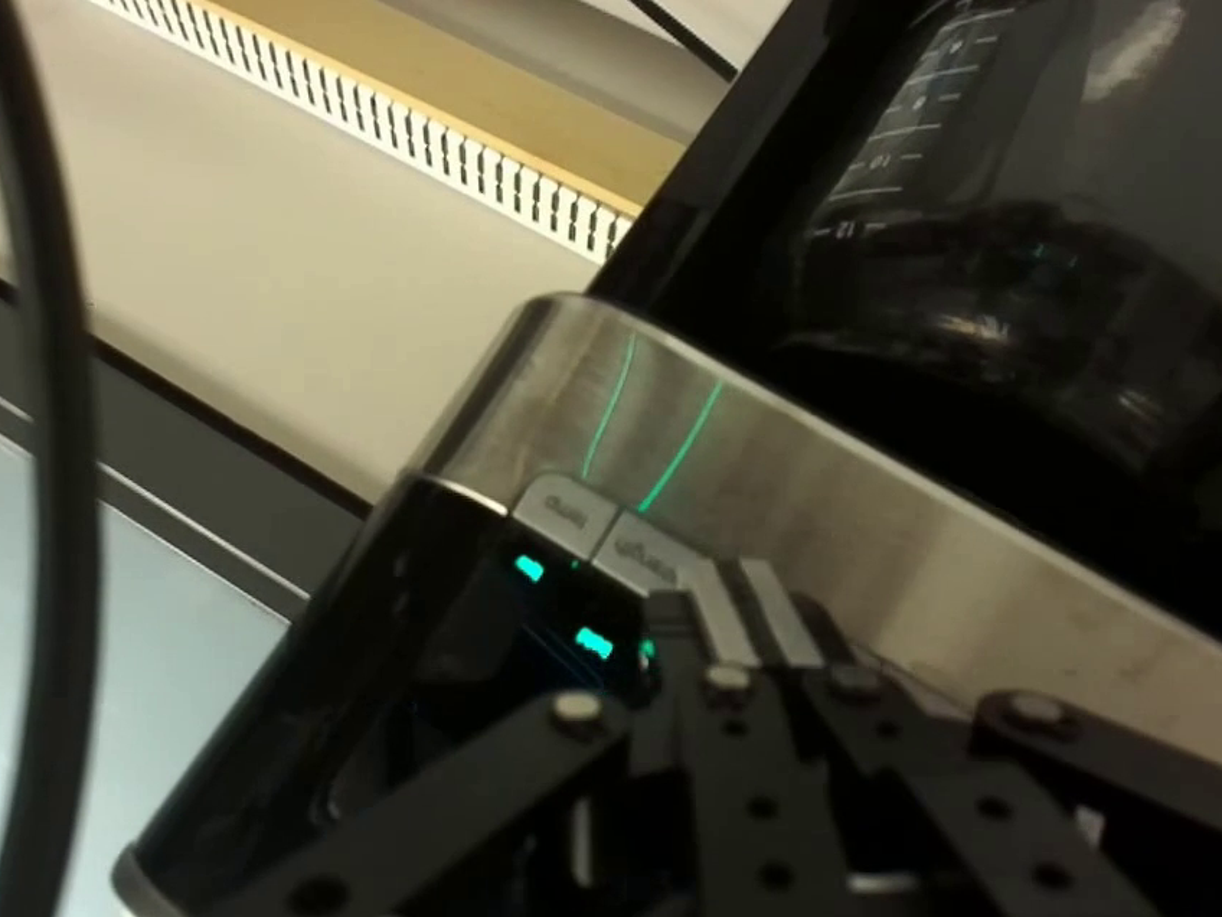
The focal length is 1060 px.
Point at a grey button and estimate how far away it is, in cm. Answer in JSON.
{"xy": [564, 509], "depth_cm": 18.4}
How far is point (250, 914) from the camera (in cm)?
8.9
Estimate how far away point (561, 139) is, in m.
0.552
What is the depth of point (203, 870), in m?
0.172
